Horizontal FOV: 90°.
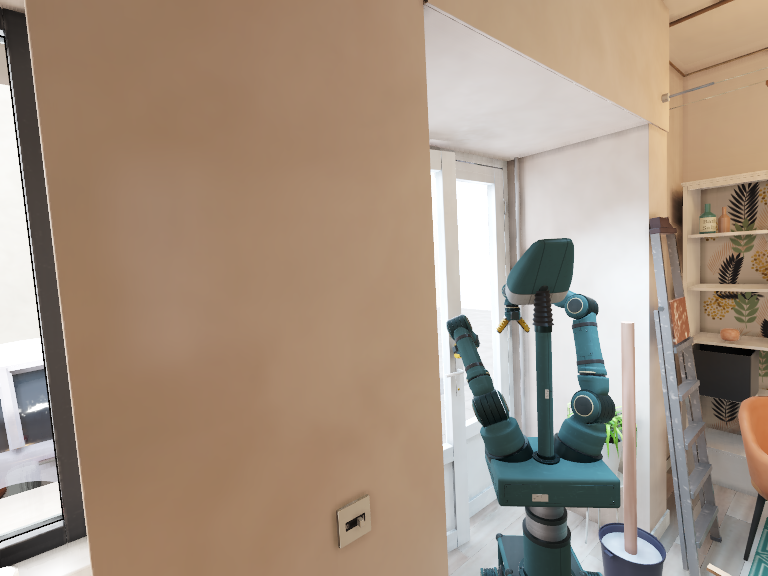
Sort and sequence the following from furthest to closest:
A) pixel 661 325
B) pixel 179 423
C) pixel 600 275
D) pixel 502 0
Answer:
pixel 600 275, pixel 661 325, pixel 502 0, pixel 179 423

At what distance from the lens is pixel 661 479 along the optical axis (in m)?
2.229

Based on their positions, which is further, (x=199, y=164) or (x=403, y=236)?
(x=403, y=236)

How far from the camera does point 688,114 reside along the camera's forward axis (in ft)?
9.523

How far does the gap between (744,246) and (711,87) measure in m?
1.186

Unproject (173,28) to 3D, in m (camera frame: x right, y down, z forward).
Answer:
(-0.334, -0.411, 0.604)

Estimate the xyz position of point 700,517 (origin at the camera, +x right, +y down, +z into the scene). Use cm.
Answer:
(171.1, 124.1, 206.1)

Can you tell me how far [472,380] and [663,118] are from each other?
6.055 ft

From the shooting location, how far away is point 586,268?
226.1 centimetres

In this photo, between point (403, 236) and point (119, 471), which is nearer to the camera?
point (119, 471)

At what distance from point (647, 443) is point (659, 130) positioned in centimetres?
170.7

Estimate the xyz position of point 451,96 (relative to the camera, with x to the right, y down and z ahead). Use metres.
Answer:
(0.265, -0.752, 1.498)

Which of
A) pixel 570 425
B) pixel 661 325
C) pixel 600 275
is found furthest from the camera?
pixel 600 275

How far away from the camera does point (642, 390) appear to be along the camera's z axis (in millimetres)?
2089

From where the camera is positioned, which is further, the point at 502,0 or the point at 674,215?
the point at 674,215

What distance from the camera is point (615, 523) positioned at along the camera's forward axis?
6.715 feet

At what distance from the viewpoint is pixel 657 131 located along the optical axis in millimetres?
2043

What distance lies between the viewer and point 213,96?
644 millimetres

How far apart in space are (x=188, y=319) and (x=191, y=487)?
281mm

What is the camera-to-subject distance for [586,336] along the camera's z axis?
1.406 metres

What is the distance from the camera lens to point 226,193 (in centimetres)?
66.1

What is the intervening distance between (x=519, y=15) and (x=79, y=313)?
4.548 ft

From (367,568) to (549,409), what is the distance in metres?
0.781
